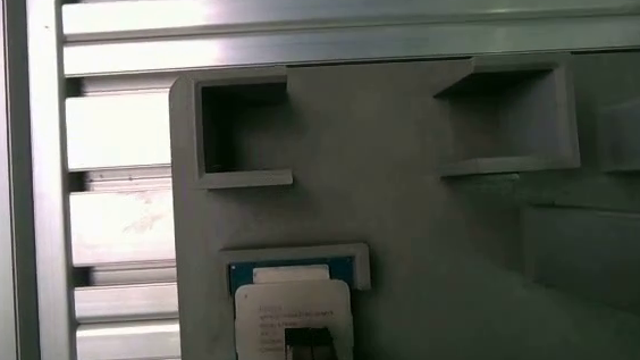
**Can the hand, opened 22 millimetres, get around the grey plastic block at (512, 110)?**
No

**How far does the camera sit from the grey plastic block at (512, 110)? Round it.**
Somewhere near 17 centimetres.

